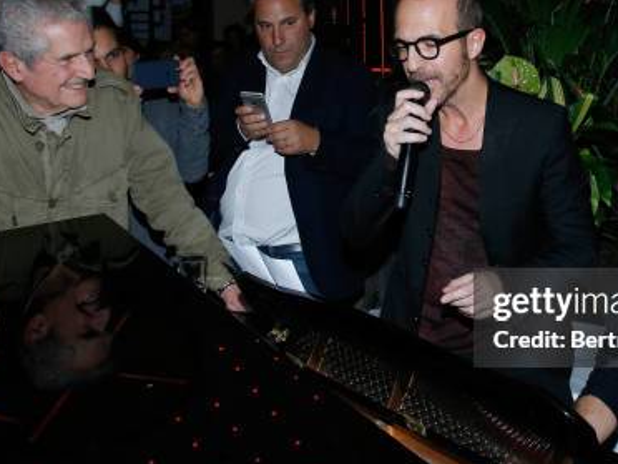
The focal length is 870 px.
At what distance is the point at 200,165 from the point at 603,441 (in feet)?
5.81

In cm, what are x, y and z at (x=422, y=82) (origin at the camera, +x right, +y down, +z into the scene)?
(27, -36, 206)

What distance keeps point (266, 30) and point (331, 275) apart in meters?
0.90

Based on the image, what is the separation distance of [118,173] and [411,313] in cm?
90

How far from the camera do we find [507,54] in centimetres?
355

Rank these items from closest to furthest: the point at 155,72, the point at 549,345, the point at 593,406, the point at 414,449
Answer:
1. the point at 414,449
2. the point at 593,406
3. the point at 549,345
4. the point at 155,72

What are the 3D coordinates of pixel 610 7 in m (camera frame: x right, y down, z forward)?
(1.20, -0.89, 3.34)

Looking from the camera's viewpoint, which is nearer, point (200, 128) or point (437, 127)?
point (437, 127)

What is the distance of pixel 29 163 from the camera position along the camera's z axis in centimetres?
235

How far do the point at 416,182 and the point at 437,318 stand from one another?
36cm

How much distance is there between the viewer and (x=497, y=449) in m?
1.47

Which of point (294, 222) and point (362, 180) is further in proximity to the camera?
point (294, 222)

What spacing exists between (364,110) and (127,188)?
0.99 m

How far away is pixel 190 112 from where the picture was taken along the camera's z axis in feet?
9.86

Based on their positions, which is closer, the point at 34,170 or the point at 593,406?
the point at 593,406

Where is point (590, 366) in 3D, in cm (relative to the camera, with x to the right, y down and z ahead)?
(101, 49, 307)

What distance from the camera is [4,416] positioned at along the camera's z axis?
135 centimetres

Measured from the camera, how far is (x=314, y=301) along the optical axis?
1.56 meters

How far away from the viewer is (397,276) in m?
2.34

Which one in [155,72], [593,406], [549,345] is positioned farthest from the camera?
[155,72]

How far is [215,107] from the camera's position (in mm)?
3286

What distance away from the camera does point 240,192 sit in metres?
3.09

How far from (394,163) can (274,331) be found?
20.4 inches
